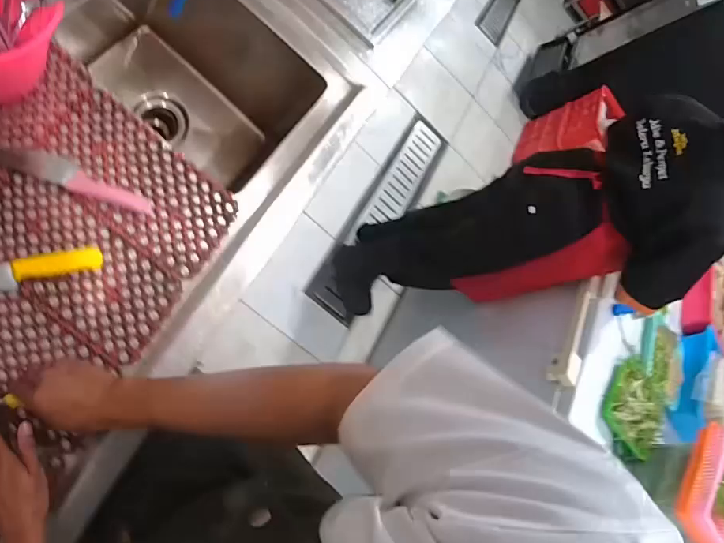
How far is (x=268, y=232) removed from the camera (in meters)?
0.691

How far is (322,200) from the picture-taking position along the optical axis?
5.443ft

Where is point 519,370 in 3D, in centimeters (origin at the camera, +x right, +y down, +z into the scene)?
(38.9, 24.7, 113.9)

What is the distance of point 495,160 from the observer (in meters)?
2.323

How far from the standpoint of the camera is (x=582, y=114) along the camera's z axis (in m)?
2.103

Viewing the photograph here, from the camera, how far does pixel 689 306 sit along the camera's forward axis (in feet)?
4.387

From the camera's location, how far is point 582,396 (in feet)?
3.095

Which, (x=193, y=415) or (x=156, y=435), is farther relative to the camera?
(x=156, y=435)

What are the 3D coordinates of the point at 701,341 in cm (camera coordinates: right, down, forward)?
(102.6, 22.6, 119.7)

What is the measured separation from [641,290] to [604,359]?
0.637 feet

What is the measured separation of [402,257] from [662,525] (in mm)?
1329

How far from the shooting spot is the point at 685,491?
0.809 metres

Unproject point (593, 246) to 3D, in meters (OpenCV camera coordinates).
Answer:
(0.501, -0.048, 0.970)

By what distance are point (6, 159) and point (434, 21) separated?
36.65 inches

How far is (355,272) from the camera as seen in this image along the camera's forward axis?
1713mm

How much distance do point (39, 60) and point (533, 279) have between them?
42.79 inches

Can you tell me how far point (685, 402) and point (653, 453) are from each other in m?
0.323

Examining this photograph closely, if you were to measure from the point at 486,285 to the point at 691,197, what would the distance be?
613 millimetres

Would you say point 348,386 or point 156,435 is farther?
point 156,435

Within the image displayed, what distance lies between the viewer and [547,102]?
2.445 m
